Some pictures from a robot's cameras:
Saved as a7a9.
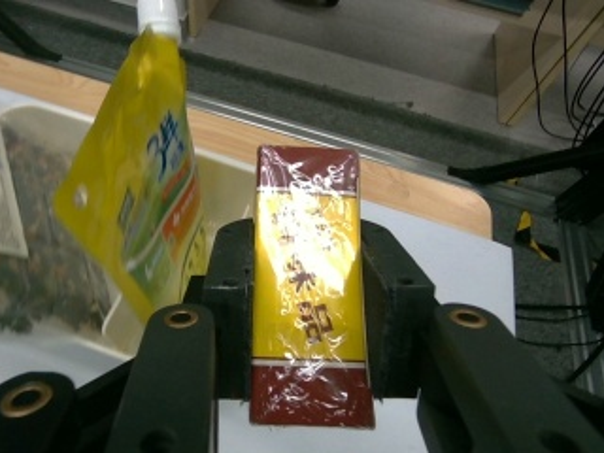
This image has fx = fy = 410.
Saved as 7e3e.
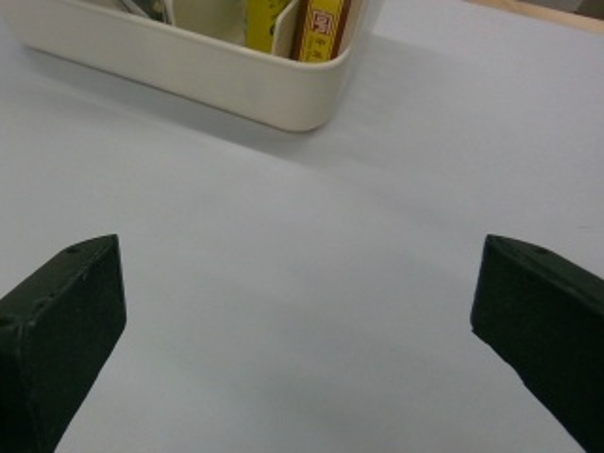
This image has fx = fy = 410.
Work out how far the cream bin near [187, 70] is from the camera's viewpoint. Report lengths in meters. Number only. 0.209
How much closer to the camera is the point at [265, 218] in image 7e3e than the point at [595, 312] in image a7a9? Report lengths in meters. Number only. 0.896
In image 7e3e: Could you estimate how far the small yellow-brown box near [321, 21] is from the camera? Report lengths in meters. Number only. 0.197
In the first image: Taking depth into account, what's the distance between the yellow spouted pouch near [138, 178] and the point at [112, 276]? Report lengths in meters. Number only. 0.043
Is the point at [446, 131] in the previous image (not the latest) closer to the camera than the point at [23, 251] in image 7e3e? no
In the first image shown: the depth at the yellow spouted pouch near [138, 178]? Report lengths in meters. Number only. 0.169
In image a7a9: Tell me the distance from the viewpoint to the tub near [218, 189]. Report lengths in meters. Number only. 0.311
